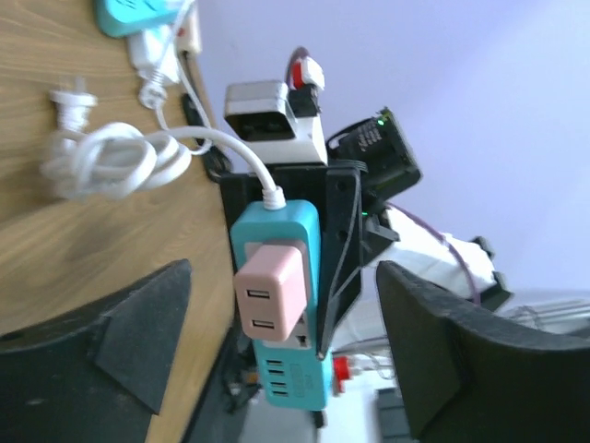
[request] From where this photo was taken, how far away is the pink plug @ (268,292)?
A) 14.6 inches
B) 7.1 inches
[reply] B)
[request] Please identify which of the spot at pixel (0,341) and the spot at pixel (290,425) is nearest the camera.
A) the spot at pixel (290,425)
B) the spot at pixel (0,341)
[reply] B)
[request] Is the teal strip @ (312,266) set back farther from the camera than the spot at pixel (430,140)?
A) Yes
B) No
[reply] B)
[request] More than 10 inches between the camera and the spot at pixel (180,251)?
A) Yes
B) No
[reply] A)
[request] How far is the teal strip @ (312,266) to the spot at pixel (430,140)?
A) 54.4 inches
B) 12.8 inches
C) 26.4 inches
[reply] C)
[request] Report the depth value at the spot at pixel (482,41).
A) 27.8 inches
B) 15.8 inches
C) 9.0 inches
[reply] A)
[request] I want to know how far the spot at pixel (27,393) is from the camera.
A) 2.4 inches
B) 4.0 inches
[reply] A)
